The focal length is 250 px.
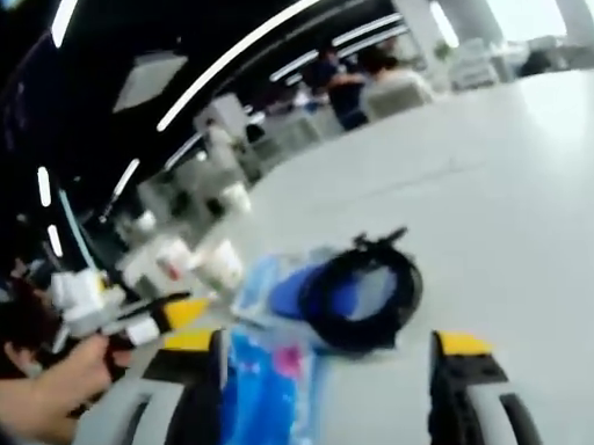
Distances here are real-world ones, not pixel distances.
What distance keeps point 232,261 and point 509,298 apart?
314 mm

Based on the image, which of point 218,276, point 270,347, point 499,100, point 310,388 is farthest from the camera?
point 499,100

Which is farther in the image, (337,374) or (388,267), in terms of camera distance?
(388,267)

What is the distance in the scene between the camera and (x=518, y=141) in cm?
25.9

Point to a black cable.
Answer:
(363, 291)

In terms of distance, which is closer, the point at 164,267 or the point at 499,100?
the point at 164,267

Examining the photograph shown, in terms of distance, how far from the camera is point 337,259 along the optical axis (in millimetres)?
242

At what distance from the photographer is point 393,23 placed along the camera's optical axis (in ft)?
12.185

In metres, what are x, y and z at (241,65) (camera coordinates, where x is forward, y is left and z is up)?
(3.972, 1.132, 3.003)

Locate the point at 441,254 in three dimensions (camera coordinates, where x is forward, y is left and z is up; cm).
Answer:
(20.4, -13.6, -3.1)

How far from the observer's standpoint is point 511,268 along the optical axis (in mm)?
142

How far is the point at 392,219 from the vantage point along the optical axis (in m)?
0.296

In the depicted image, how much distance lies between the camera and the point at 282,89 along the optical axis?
4.080 m

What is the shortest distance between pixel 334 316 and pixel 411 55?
560.2 centimetres

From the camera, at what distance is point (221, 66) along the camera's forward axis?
11.287 feet

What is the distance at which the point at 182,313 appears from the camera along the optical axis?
241 mm

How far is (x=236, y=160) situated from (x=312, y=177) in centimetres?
302.0

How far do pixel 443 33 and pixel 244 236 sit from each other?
5.441 meters
